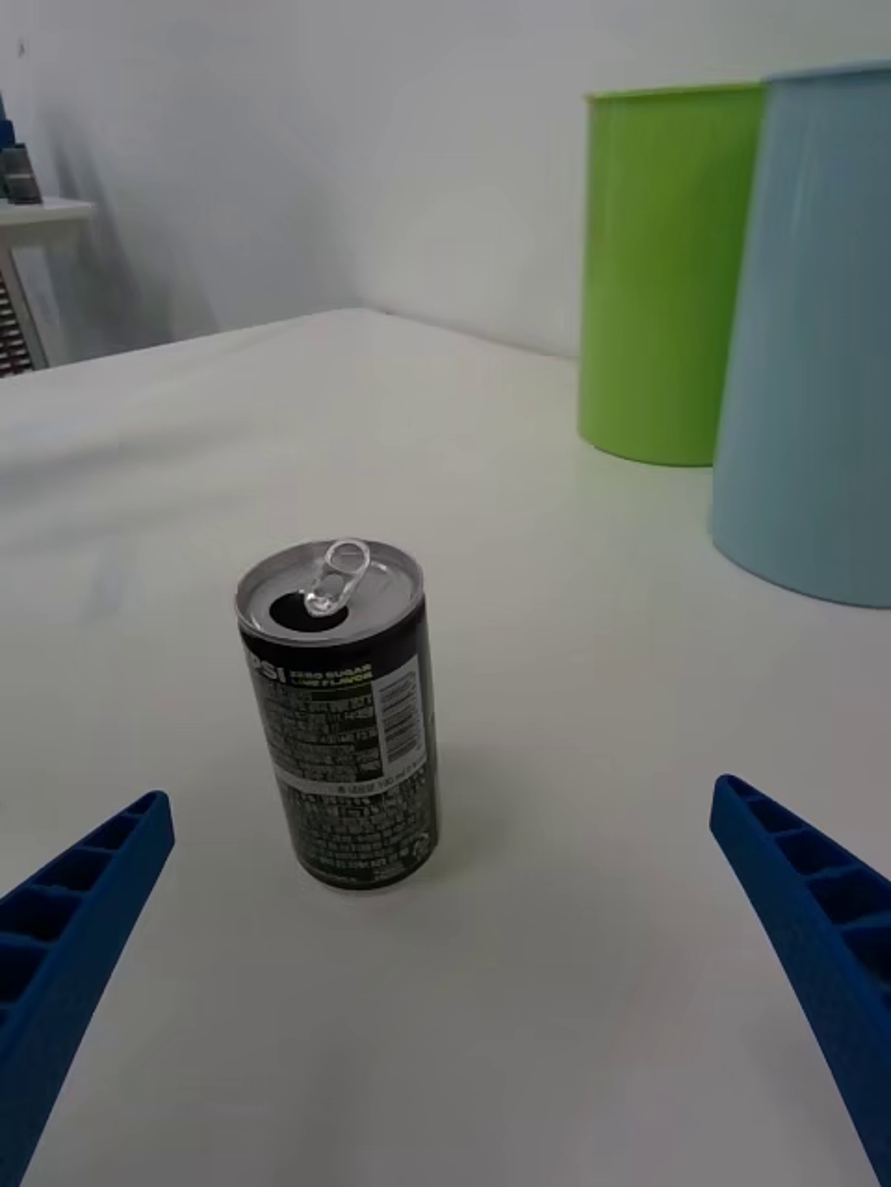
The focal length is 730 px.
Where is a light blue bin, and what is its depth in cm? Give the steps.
Position in the image: (802, 472)
Edge pixels: (801, 75), (801, 592)
Size in pixels = 592 − 75 = 517 px
Actual size ≈ 22.5 cm
Depth = focal length × actual size / size in pixels = 730 × 22.5 / 517 = 31.8 cm
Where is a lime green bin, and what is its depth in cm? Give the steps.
Position in the image: (667, 195)
Edge pixels: (661, 462), (677, 89)
Size in pixels = √((677 − 661)² + (462 − 89)²) = 373 px
Actual size ≈ 21.9 cm
Depth = focal length × actual size / size in pixels = 730 × 21.9 / 373 = 42.9 cm
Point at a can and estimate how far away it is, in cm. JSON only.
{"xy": [338, 661], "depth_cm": 18.3}
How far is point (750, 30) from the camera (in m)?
0.499
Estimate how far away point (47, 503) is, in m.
0.512
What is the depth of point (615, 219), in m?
0.454
